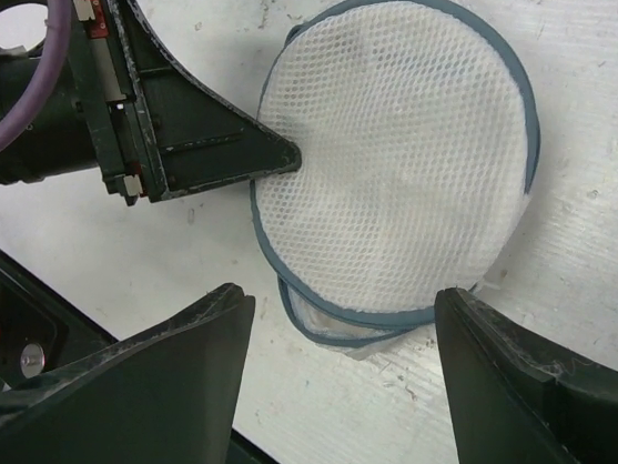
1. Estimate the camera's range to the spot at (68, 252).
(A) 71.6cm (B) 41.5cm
B
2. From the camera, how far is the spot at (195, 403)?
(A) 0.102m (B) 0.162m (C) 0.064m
A
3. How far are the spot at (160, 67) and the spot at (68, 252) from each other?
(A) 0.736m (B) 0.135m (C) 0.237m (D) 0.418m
C
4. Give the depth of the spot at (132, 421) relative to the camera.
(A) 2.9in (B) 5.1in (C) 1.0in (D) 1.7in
A
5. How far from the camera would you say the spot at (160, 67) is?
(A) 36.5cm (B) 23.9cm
B
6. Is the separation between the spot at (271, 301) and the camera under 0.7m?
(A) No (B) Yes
B
